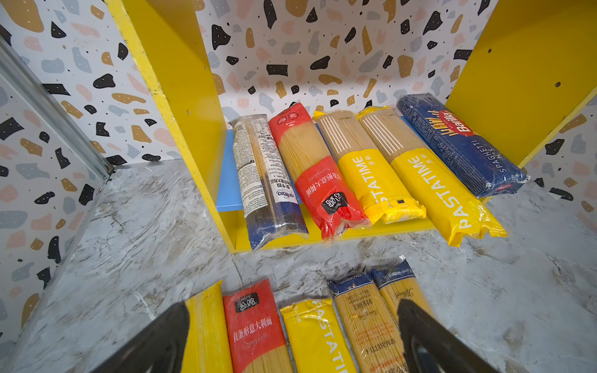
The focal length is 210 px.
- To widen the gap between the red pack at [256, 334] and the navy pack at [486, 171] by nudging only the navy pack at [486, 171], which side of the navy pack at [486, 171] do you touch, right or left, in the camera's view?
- Left.
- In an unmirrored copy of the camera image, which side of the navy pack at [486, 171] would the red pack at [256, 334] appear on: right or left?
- Left.
